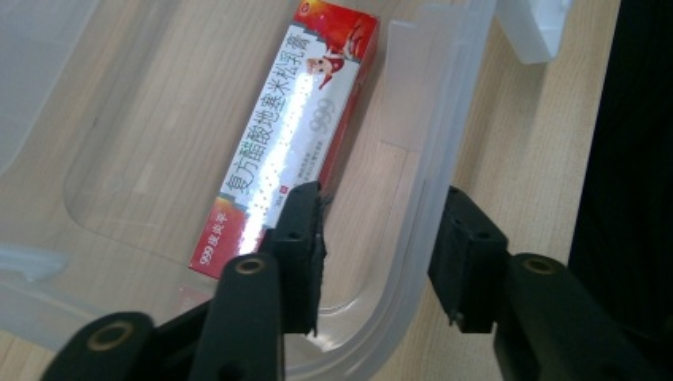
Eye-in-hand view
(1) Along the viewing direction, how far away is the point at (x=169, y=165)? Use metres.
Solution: 0.189 metres
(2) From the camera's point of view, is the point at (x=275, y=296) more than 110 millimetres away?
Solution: No
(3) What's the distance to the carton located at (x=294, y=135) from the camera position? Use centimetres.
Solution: 15.8 centimetres
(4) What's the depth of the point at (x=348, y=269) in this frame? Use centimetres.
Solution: 17.1 centimetres
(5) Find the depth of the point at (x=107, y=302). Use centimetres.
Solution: 17.7 centimetres
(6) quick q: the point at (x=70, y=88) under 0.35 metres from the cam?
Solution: Yes
